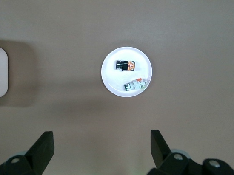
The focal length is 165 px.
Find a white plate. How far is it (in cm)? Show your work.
Pixel: (116, 82)
Opposite edges: (126, 46), (126, 97)
Size in pixels = 97 - 46 = 51 px
Actual size ~ 18.5 cm
Distance = focal length * actual size / size in pixels = 165 * 18.5 / 51 = 59.9 cm
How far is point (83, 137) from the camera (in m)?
0.657
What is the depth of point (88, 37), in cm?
60.9
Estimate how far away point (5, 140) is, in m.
0.671
